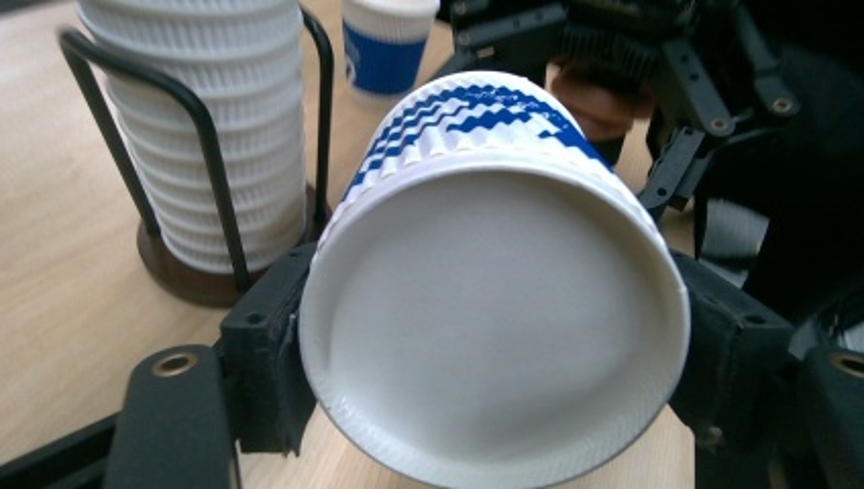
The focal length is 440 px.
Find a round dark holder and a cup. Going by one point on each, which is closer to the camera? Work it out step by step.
Round dark holder: pixel (208, 290), depth ≈ 23.0 cm
Cup: pixel (386, 25), depth ≈ 33.5 cm
Comparison: 23.0 < 33.5
Answer: round dark holder
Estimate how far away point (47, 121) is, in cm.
30.3
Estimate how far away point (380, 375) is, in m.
0.08
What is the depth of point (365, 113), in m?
0.39
